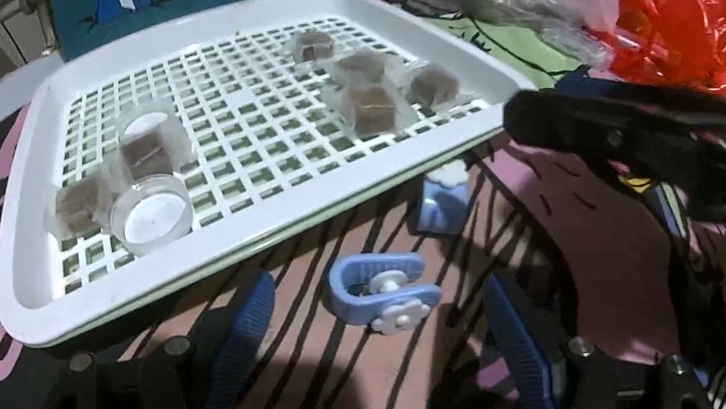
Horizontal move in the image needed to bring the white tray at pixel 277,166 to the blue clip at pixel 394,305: right.
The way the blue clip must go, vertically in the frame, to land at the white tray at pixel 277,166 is up.
